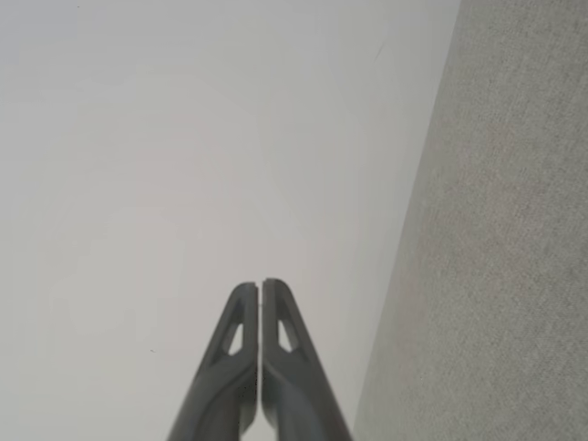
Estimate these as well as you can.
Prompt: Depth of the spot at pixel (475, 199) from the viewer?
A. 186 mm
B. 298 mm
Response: B.

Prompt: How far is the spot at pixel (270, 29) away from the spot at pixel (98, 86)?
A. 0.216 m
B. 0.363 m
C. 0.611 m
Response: A.

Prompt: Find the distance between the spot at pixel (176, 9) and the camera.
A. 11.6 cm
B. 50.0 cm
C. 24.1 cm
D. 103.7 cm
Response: B.

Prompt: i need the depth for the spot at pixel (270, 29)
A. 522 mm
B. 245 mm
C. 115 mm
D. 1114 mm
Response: A.

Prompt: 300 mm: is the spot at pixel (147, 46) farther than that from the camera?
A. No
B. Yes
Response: B.

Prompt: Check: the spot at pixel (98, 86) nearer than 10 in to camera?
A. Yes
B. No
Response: B.

